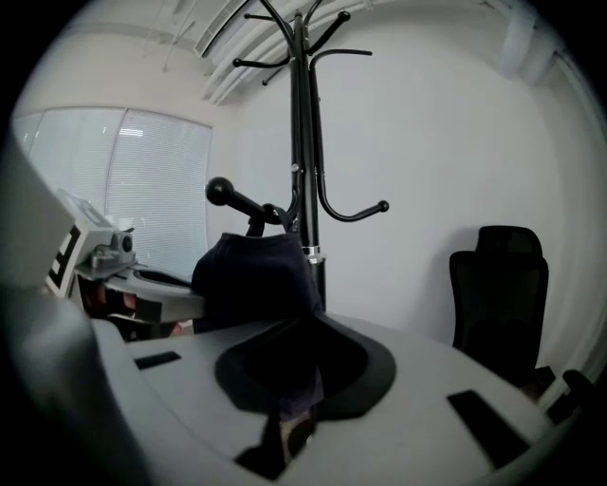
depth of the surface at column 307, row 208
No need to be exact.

From where the picture was taken, the surface at column 307, row 208 is about 19 centimeters away.

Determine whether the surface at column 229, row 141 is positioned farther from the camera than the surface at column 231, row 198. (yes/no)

Yes

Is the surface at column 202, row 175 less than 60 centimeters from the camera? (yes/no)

No

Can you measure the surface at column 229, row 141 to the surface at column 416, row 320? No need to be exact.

The straight-line distance between the surface at column 229, row 141 and the surface at column 416, row 320 is 254 centimeters.

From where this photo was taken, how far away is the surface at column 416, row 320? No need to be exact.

The range from the camera to the surface at column 416, row 320 is 63 centimeters.

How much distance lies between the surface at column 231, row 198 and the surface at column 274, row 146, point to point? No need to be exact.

Measured in 3D, the distance from the surface at column 231, row 198 to the surface at column 274, row 146 is 131 centimeters.

